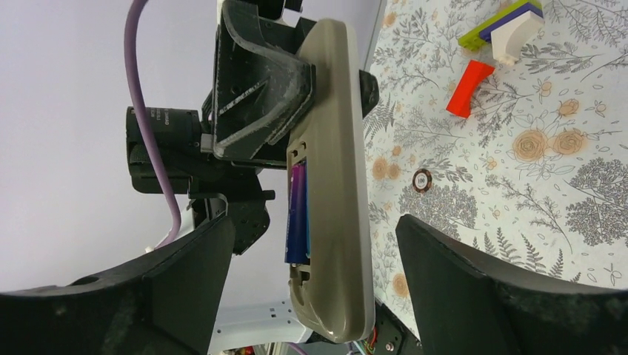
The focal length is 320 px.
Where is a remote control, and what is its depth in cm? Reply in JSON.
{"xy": [337, 133], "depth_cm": 12.3}
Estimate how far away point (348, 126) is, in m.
0.124
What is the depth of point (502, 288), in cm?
6.5
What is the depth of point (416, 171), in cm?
54.6
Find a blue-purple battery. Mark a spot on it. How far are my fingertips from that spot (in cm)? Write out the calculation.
Where the fingertips would meet: at (315, 220), depth ≈ 14.9 cm
Blue-purple battery: at (298, 214), depth ≈ 13.8 cm
Ahead = object depth - fingertip depth = 13.8 - 14.9 = -1.1 cm
Right of the fingertips ≈ -0.7 cm
Down from the fingertips ≈ -0.4 cm
Straight-line distance = sqrt(ahead^2 + right^2 + down^2) = sqrt((-1.1)^2 + (-0.7)^2 + (-0.4)^2) = 1.4 cm
